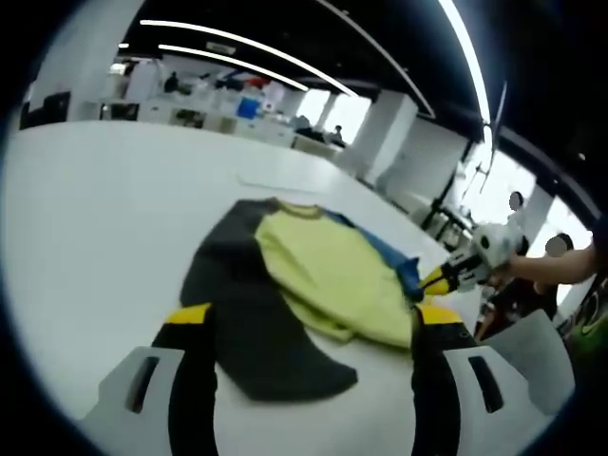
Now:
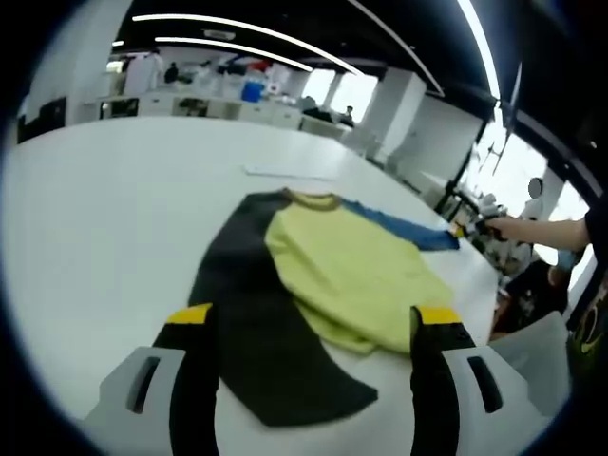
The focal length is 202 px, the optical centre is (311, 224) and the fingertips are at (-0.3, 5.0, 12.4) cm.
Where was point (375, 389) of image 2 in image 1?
[354, 370]
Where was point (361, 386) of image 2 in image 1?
[341, 367]
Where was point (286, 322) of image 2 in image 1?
[272, 307]
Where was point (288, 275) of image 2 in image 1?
[274, 268]
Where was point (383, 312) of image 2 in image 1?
[361, 304]
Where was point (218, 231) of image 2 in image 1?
[210, 230]
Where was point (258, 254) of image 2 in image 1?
[247, 250]
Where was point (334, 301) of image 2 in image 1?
[316, 292]
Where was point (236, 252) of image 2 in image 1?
[226, 249]
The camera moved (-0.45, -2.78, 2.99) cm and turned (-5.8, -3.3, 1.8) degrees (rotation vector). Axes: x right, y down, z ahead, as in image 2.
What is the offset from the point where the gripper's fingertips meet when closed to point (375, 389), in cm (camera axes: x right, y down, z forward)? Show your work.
Same point in image 1: (354, 370)
Lens distortion: too large to triangulate
Depth by eye ≈ 13.4 cm
Right of the camera ≈ 5.9 cm
Down from the camera ≈ 15.5 cm
Offset = (right, down, depth) - fingertips = (5.9, 15.5, 13.4) - (-0.3, 5.0, 12.4) = (6.2, 10.5, 1.0) cm
Between the fingers? no
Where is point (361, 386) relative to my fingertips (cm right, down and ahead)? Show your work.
Same point in image 1: (341, 367)
Lens distortion: too large to triangulate
Depth by eye ≈ 13.9 cm
Right of the camera ≈ 4.6 cm
Down from the camera ≈ 15.1 cm
Offset = (right, down, depth) - fingertips = (4.6, 15.1, 13.9) - (-0.3, 5.0, 12.4) = (4.9, 10.1, 1.5) cm
Between the fingers? no
